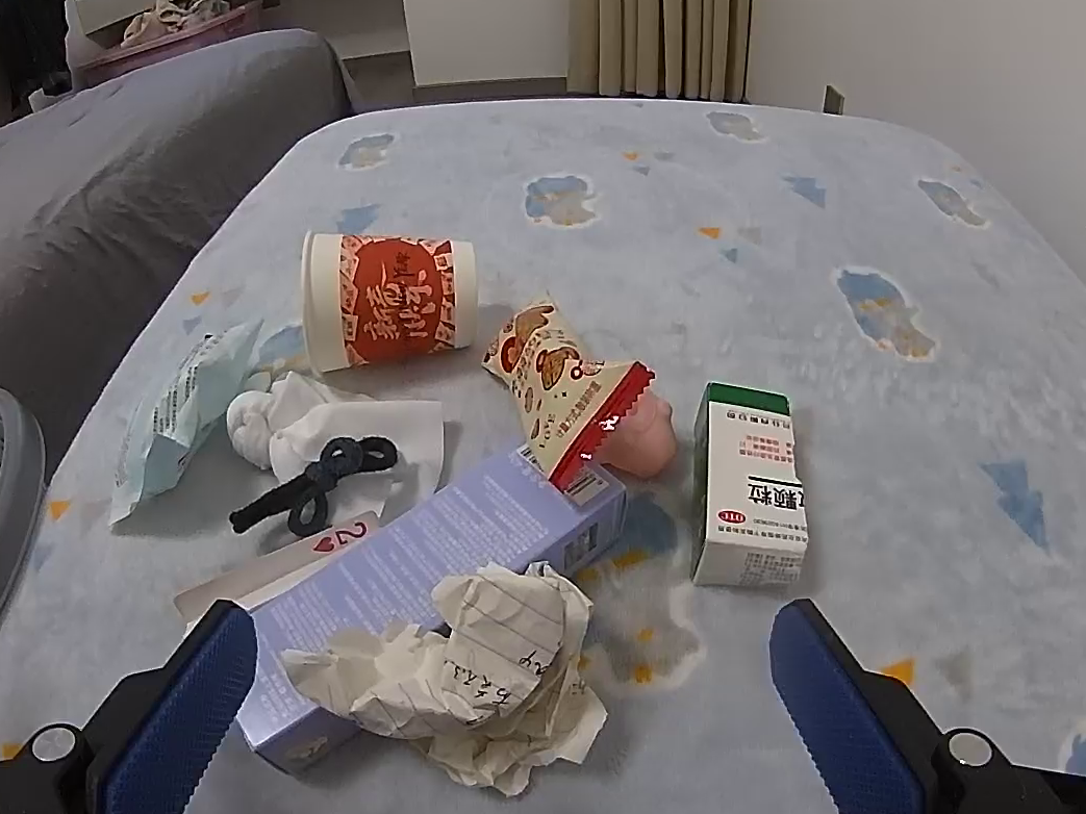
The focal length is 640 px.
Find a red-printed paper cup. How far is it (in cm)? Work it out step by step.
Location: (380, 301)
Edge pixels: (303, 303), (476, 303)
Size in the image = 476 - 303 = 173 px
Physical size ≈ 8.0 cm
Depth = focal length · physical size / size in the image = 640 · 8.0 / 173 = 29.6 cm
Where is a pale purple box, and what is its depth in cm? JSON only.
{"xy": [501, 513], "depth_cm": 21.7}
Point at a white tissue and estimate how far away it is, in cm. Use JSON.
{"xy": [281, 428], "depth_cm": 27.0}
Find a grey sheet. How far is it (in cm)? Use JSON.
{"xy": [16, 263], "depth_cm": 47.5}
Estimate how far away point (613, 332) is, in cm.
32.7
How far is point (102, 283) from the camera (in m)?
0.576
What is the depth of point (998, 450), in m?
0.254
